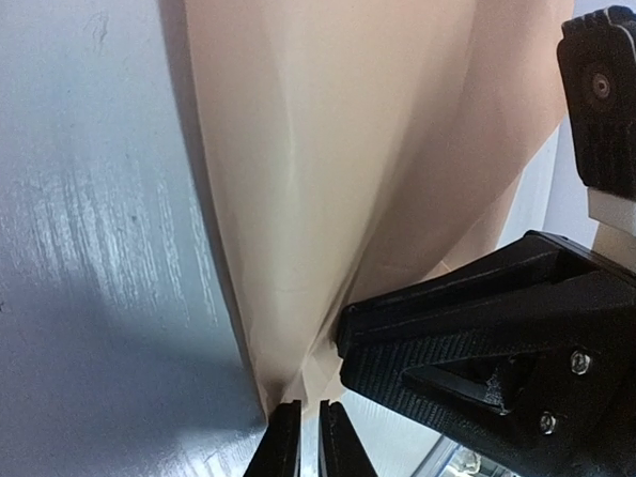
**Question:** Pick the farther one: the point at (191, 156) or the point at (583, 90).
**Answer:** The point at (583, 90).

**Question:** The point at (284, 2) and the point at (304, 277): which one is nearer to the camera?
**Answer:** The point at (284, 2).

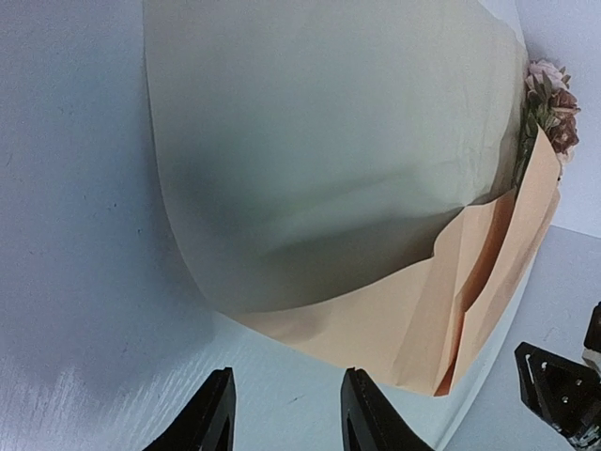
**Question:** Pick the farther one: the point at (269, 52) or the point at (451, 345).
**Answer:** The point at (451, 345).

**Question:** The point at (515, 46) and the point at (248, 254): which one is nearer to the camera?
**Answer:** The point at (248, 254).

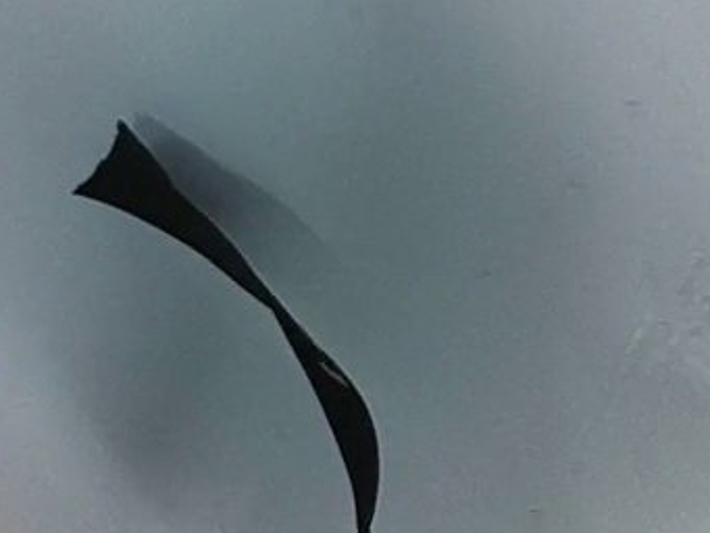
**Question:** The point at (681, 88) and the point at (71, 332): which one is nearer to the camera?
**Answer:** The point at (681, 88).

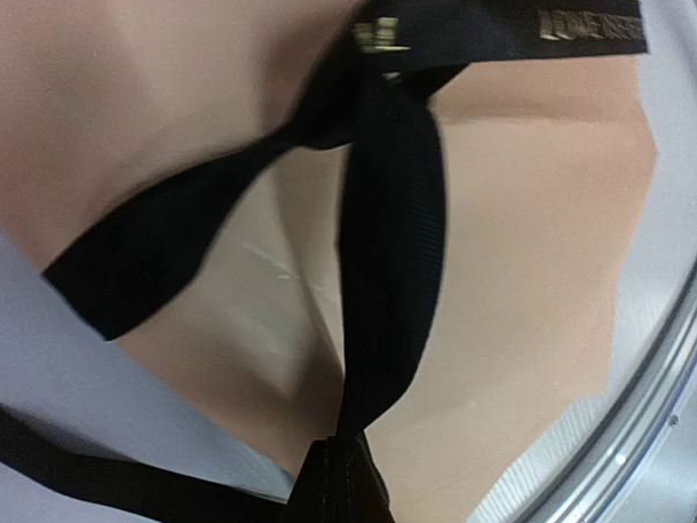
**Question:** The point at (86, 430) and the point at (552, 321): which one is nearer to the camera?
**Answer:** The point at (86, 430).

